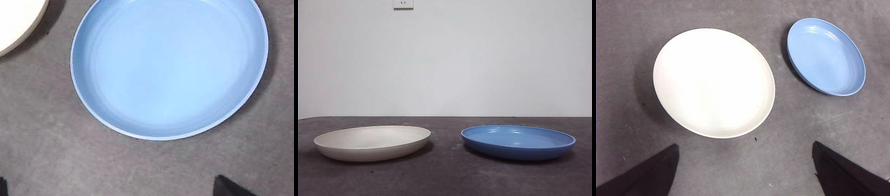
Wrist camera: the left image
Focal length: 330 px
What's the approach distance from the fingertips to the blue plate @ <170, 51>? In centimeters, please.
25.4 cm
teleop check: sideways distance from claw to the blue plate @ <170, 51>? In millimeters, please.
right 65 mm
